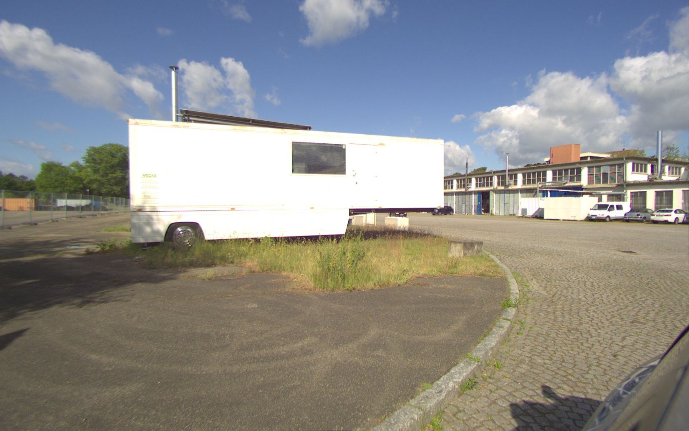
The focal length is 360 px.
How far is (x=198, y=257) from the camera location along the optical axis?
341 inches

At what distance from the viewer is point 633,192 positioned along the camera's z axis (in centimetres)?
4165

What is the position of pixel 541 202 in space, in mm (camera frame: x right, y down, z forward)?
(27050, -1159, 47851)

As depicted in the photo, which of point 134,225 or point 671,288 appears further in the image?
point 134,225

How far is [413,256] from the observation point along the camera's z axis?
9.36 metres

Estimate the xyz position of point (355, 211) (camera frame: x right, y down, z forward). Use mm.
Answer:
(573, 1, 13031)

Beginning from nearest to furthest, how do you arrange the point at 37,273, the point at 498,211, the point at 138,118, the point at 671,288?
the point at 671,288
the point at 37,273
the point at 138,118
the point at 498,211

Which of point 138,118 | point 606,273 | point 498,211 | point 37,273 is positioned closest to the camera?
point 37,273

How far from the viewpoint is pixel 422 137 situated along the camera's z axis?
12.9 metres

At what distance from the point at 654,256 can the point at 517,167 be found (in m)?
48.2

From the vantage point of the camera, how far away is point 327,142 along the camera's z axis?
11.6 meters

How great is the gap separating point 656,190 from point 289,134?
152ft

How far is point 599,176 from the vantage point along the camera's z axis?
149ft

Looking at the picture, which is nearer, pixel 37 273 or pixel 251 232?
pixel 37 273

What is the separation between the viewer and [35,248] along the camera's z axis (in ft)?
38.0

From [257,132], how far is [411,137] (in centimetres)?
547

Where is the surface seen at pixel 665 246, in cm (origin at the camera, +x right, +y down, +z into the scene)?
(1282, 132, 1402)

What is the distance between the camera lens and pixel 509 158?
57075 mm

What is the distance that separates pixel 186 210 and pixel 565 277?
9.79m

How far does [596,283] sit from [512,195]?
55.5m

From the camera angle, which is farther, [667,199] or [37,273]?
[667,199]

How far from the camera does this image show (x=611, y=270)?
882 centimetres

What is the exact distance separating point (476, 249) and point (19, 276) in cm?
1064
